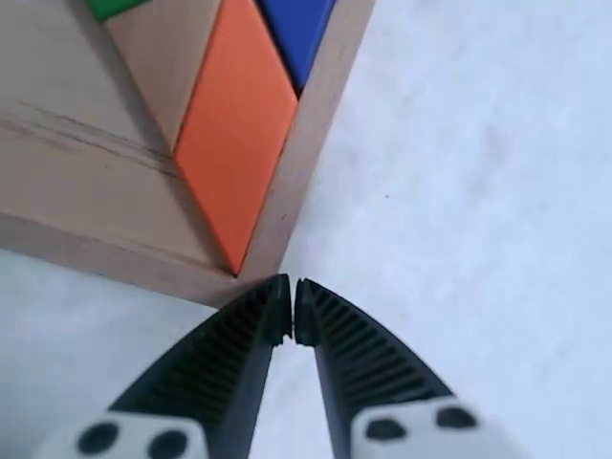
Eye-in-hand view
does the camera sit more than 230 millimetres from the point at (x=299, y=251)
Answer:
no
How far are the point at (x=283, y=134) and the point at (x=354, y=189) from each other? [millimeters] Just the number.
Answer:
27
Estimate, in the real 3D scene, the distance from the point at (x=608, y=130) to the point at (x=327, y=142). [millimeters] Just the number.
Answer:
84
How far is the point at (x=608, y=130) from where the picture was taken? [millimeters] Just the number.
Answer:
128
does the camera sit more than 80 millimetres from the point at (x=544, y=300)
Answer:
yes
Find the real distance, not the image one, between the point at (x=544, y=300) and the point at (x=299, y=251). [millimeters] Just the number.
Answer:
79
Has the point at (x=283, y=134) got more than 53 millimetres of space between it and the camera?
Answer:
yes
How far away from the viewer does the point at (x=98, y=431) sit? [millimeters] Just the number.
Answer:
72
